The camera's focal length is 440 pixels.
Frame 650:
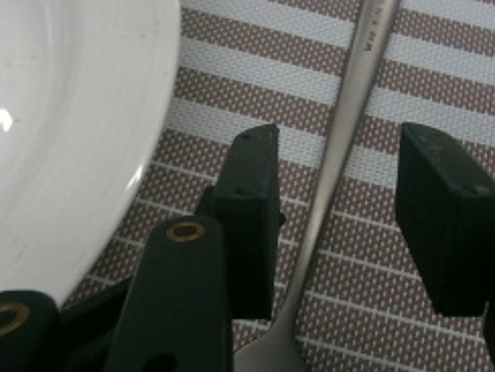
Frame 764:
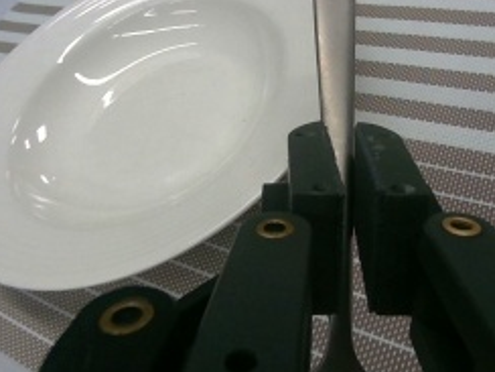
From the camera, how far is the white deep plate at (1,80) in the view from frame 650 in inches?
6.0
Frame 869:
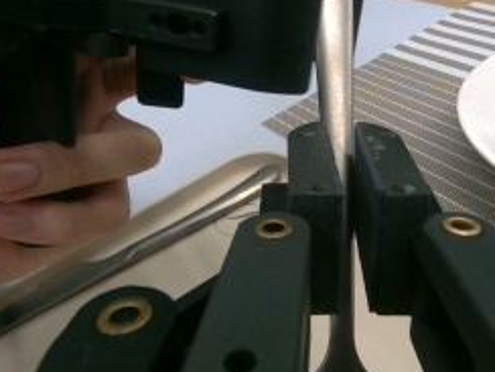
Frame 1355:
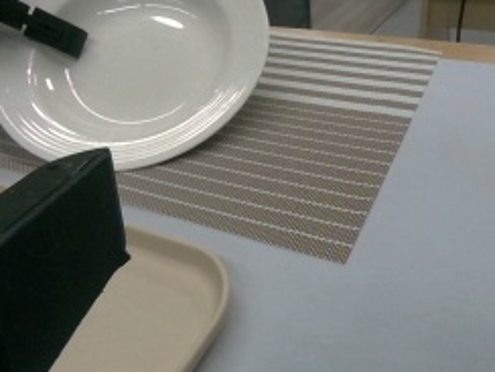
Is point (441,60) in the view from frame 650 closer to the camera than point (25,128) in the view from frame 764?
yes
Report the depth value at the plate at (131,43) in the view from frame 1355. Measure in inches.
14.5
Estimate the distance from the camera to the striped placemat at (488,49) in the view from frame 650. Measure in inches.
5.8
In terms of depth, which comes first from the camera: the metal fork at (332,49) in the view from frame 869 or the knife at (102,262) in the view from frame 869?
metal fork
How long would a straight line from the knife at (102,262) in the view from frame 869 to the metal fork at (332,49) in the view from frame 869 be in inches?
8.9
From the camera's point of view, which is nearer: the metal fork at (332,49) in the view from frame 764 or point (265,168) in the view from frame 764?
metal fork at (332,49) in the view from frame 764
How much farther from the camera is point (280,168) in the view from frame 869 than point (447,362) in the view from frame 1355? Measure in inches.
5.5
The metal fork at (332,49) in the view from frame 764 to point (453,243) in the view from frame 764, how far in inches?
2.2
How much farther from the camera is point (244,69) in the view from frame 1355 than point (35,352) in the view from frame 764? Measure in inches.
4.7
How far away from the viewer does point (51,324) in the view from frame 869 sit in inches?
10.4
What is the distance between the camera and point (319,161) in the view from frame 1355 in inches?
11.3
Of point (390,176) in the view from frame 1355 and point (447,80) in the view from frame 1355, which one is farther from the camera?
point (447,80) in the view from frame 1355
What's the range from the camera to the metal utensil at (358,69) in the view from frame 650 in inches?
5.8
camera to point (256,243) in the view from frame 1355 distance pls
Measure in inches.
9.4
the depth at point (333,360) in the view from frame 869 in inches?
3.9
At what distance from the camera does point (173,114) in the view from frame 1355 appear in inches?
13.2
